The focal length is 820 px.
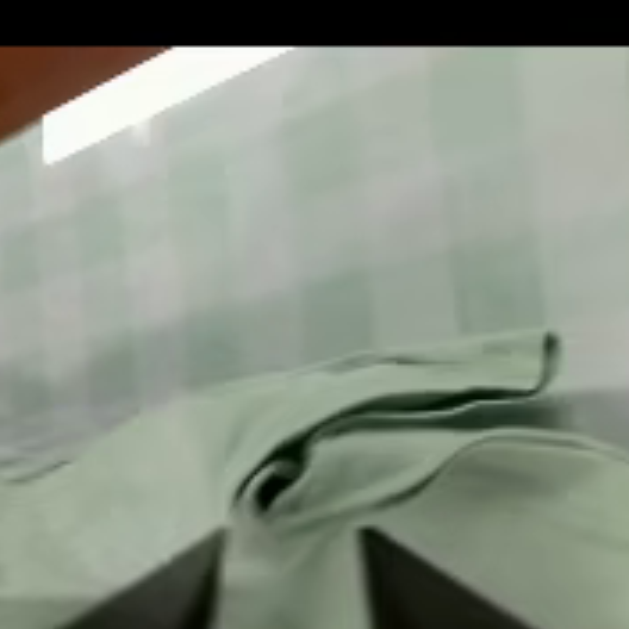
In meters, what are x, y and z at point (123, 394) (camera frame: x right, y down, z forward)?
(-0.111, 0.047, 0.470)

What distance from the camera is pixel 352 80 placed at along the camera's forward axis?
400mm

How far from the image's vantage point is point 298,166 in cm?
41.2

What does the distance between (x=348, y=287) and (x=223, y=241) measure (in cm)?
8.2

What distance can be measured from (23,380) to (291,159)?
0.238 metres

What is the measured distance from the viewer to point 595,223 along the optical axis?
12.96 inches

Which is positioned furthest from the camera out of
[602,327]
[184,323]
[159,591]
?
[184,323]

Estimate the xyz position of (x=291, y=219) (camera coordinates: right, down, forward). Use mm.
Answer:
(-12, -47, 412)

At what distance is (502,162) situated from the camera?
353mm

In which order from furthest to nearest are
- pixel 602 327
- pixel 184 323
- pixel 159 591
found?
1. pixel 184 323
2. pixel 602 327
3. pixel 159 591

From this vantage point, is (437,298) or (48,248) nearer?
(437,298)

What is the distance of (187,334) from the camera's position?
0.445 m

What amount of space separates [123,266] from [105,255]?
1.8 cm

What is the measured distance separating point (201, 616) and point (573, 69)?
10.62 inches

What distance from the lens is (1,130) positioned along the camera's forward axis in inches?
21.85

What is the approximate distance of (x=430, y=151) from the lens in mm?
372

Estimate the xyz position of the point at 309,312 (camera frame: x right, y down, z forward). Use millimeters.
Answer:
(-3, -1, 401)

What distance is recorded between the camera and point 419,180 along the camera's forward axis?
1.228 feet

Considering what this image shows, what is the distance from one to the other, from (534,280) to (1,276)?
0.360 metres

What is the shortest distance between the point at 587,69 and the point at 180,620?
280mm

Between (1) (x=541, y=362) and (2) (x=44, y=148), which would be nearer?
(1) (x=541, y=362)

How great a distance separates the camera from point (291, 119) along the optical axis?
41.8cm

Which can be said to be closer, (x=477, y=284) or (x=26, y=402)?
(x=477, y=284)
